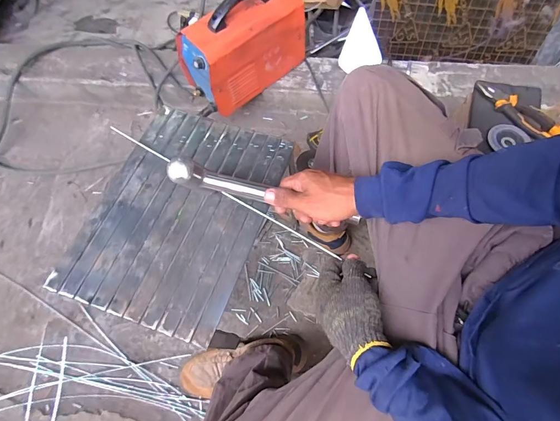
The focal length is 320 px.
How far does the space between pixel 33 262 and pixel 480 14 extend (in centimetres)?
145.8

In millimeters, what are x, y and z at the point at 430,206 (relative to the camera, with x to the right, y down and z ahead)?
(174, -5, 360)

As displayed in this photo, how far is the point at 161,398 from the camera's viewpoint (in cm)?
76.1

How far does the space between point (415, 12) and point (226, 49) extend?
60.9 centimetres

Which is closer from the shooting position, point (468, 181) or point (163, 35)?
point (468, 181)

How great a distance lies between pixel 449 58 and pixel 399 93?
2.636ft

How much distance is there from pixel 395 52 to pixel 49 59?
1099mm

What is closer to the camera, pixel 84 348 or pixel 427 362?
pixel 427 362

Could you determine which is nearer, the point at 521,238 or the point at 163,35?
the point at 521,238

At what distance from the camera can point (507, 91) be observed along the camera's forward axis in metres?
0.648

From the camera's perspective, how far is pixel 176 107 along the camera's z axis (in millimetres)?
1067

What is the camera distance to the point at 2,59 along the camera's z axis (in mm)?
1112

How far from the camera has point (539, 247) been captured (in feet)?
1.218

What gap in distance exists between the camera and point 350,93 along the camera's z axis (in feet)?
1.557

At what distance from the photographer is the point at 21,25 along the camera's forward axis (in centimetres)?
171.8

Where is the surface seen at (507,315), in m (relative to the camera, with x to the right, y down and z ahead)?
(0.229, 0.105, 0.302)

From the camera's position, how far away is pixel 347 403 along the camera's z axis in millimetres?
353

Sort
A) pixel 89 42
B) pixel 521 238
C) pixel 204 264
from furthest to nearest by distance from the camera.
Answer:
pixel 89 42, pixel 204 264, pixel 521 238

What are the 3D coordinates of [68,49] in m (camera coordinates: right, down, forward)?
(-0.663, -0.507, 1.103)

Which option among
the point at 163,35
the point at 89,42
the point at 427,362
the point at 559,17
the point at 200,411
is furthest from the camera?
the point at 163,35

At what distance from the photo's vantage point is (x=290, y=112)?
3.471 feet

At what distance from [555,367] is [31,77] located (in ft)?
4.494

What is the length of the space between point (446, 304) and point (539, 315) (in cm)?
10.8
